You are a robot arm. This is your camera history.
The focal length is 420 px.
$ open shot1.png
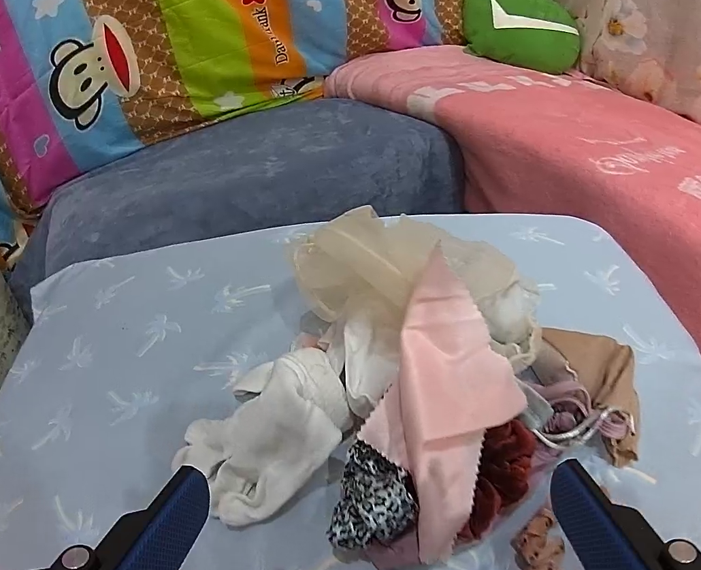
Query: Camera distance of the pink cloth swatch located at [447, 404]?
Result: 17.8 centimetres
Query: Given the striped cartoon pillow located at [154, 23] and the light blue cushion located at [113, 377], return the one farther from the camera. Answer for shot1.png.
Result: the striped cartoon pillow
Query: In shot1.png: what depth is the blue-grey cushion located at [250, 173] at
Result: 61.2 centimetres
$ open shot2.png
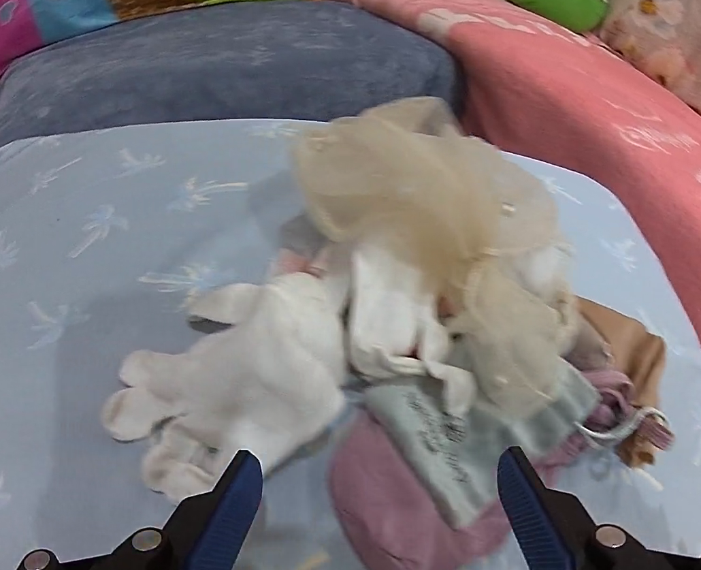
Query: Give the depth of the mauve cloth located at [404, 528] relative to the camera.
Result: 14.0 centimetres
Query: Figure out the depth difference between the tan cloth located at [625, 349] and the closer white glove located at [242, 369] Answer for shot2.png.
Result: 5.1 centimetres
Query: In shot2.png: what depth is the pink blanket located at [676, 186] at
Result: 36.1 centimetres
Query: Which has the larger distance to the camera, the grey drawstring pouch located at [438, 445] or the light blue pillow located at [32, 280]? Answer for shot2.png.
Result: the light blue pillow
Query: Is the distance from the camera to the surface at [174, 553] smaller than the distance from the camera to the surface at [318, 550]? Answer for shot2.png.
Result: yes
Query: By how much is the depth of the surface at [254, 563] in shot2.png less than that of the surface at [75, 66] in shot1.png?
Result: 44.2 centimetres
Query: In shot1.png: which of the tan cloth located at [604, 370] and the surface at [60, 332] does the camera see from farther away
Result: the surface at [60, 332]
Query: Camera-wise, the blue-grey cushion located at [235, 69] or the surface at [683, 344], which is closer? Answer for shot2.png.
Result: the surface at [683, 344]
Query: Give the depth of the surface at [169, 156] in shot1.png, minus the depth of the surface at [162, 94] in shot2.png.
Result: 31.8 centimetres
